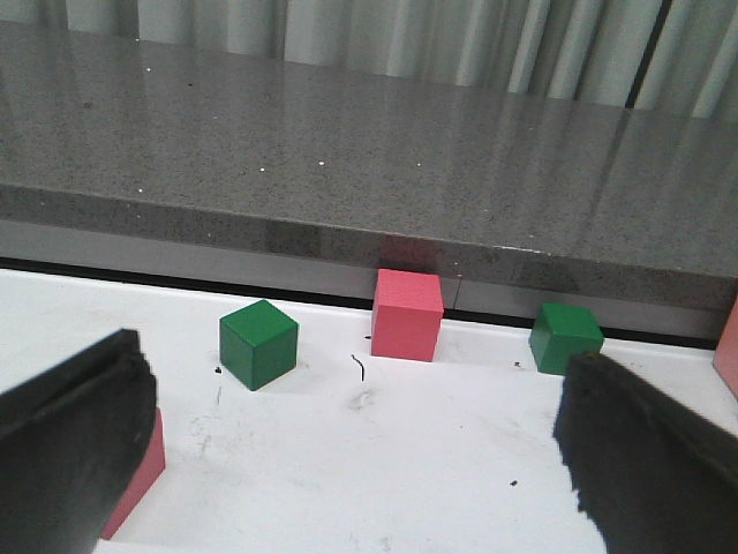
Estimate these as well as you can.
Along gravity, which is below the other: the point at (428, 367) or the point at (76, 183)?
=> point at (428, 367)
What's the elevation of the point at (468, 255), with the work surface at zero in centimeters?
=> 8.0
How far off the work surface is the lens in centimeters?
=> 35.3
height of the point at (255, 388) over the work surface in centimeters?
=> 0.0
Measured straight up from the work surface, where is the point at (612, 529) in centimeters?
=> 27.7
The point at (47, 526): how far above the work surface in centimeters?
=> 28.1
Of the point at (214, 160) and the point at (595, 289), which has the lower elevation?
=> point at (595, 289)
